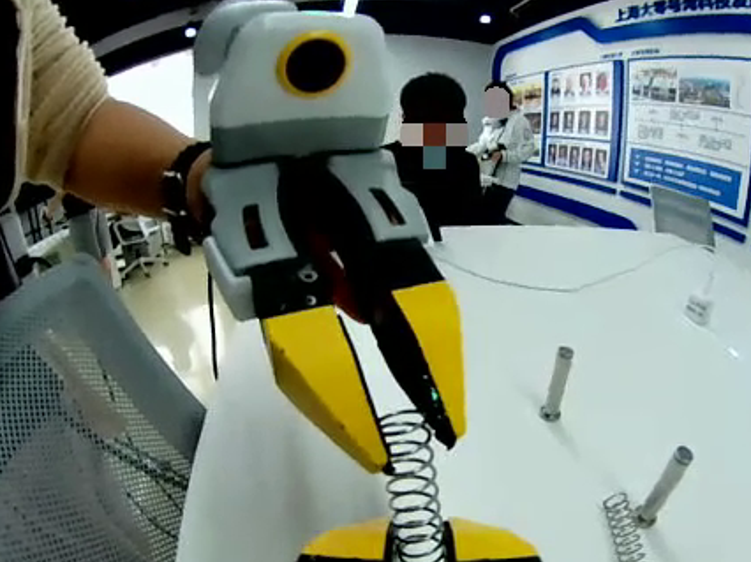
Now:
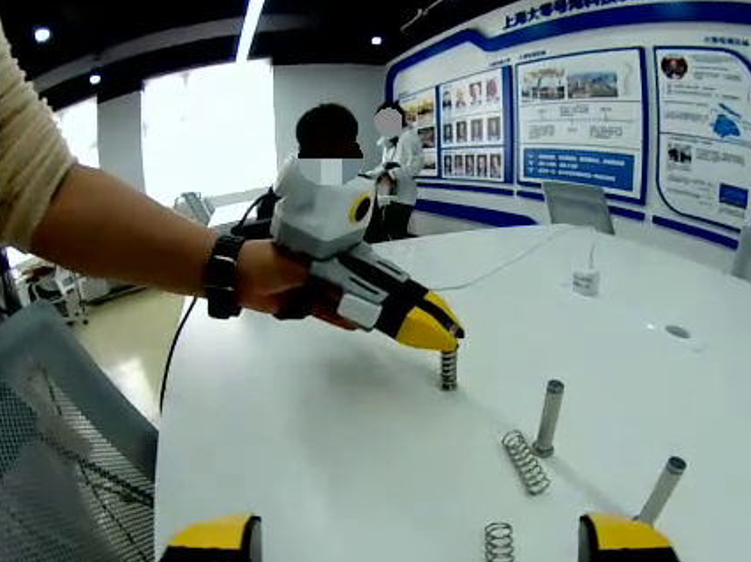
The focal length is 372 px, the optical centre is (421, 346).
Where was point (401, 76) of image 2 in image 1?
[509, 57]
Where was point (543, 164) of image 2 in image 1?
[649, 167]
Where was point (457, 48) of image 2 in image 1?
[568, 35]
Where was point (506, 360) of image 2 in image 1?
[615, 392]
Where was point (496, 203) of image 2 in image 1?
[598, 200]
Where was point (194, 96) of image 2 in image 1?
hidden
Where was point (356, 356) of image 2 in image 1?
hidden
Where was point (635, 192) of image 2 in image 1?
[739, 212]
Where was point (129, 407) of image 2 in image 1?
[175, 382]
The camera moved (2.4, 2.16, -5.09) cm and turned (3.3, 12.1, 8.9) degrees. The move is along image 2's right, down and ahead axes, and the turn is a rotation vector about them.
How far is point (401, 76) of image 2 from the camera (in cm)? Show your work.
Same point in image 1: (509, 57)
Lens distortion: too large to triangulate
Depth ~ 370.5 cm
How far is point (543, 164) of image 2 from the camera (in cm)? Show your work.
Same point in image 1: (649, 167)
Lens distortion: too large to triangulate
Depth ~ 247.2 cm
